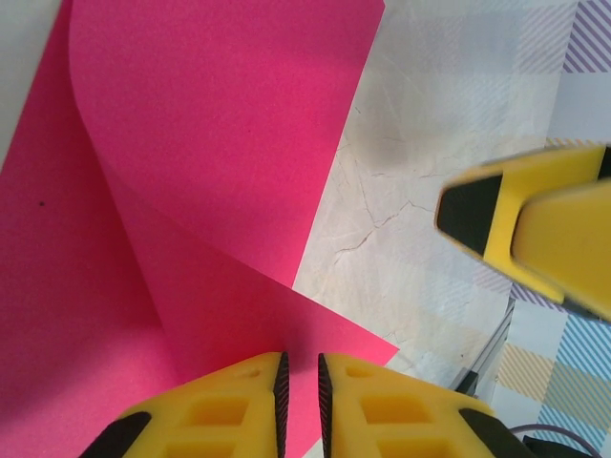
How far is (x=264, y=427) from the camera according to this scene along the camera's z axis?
6.1cm

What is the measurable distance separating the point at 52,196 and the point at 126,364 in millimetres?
48

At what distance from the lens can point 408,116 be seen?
0.607ft

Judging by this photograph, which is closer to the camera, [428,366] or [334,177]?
[334,177]

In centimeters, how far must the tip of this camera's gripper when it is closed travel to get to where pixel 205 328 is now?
2.7

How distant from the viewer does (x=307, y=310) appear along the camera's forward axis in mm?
98

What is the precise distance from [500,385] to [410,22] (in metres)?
0.691

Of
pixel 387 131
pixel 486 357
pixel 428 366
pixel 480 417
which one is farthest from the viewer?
pixel 486 357

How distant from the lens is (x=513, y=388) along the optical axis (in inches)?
25.58

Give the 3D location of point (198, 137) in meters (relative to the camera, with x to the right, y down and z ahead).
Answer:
(-0.027, -0.024, 0.099)

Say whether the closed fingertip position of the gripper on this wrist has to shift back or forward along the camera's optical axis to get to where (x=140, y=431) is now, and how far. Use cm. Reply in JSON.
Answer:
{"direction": "back", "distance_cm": 3.4}

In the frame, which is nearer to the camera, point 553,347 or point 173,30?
point 173,30

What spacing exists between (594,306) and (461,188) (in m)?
0.054

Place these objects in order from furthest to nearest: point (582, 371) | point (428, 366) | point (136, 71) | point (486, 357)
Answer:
point (582, 371) → point (486, 357) → point (428, 366) → point (136, 71)

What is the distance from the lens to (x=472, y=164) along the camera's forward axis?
28.1 centimetres

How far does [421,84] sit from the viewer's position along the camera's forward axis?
188 millimetres

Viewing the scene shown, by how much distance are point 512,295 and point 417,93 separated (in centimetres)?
54.9

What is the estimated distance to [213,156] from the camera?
104 millimetres

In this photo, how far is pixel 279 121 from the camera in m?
0.120

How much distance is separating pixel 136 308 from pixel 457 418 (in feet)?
0.255

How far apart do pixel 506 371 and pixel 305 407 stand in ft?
2.222

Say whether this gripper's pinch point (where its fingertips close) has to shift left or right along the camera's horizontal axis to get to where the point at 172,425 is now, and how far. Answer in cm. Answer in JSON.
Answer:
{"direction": "left", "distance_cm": 2.2}

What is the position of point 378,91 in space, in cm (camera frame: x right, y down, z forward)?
(3.3, -6.0, 16.0)

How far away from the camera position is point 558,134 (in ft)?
1.709

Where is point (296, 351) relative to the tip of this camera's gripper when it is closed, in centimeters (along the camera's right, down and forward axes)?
(-0.2, -0.3, 0.6)

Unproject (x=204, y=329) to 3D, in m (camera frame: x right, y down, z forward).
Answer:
(-0.024, 0.025, 0.095)
